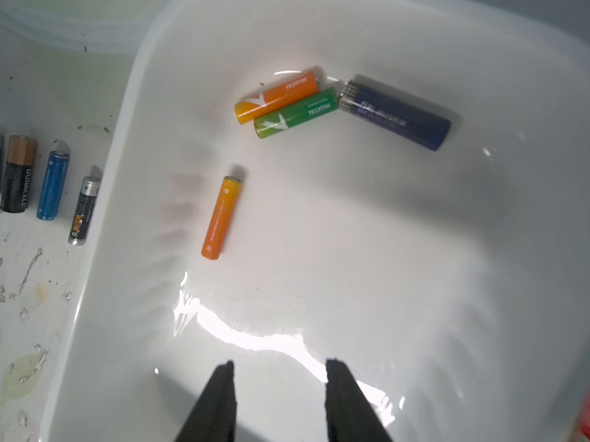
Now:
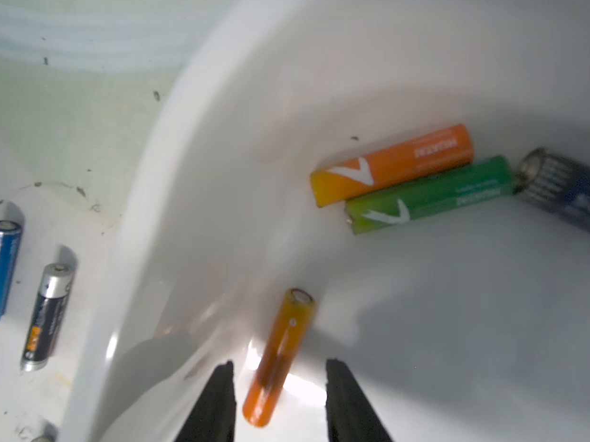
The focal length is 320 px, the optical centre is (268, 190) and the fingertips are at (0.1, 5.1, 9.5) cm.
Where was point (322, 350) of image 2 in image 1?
[246, 207]
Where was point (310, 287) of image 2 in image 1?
[238, 175]
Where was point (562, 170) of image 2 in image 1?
[354, 89]
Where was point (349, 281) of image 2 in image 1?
[259, 166]
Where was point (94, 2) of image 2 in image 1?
[114, 11]
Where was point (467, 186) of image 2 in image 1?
[313, 103]
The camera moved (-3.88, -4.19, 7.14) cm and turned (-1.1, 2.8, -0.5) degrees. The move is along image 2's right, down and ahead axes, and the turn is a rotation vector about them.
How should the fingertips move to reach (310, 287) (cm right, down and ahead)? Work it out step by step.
Same point in image 1: (238, 175)
Lens distortion: small, but non-square pixels can throw off triangulation
Depth ≈ 10.7 cm
Right of the camera ≈ 1.4 cm
Down from the camera ≈ 3.0 cm
From the fingertips = (right, down, depth) - fingertips = (1.4, 3.0, 10.7) - (0.1, 5.1, 9.5) = (1.3, -2.1, 1.2) cm
Would closing now pinch that exact spot? no
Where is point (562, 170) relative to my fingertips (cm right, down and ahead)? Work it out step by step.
Same point in image 1: (354, 89)
Lens distortion: small
Corrected for the turn = (354, 89) rotated by (1.1, -2.8, 0.5) degrees = (339, 84)
Shift in x = 339 - 562 = -223 px
Pixels from centre = 339 - 268 = 71 px
Depth = (focal length × move right - pixels from centre × move ahead) / shift = (320 × (-3.88) - 71 × 7.14) / (-223) = (-1241.6 - 506.94) / (-223) = -1748.54 / (-223) = 7.8 cm
Right of the camera = (x - centre x) × depth / focal length = (562 - 268) × 7.8 / 320 = 7.2 cm
Down from the camera = (y - centre y) × depth / focal length = (170 - 190) × 7.8 / 320 = -0.5 cm
From the fingertips = (right, down, depth) - fingertips = (7.2, -0.5, 7.8) - (0.1, 5.1, 9.5) = (7.1, -5.6, -1.7) cm
Would closing now pinch that exact spot? no
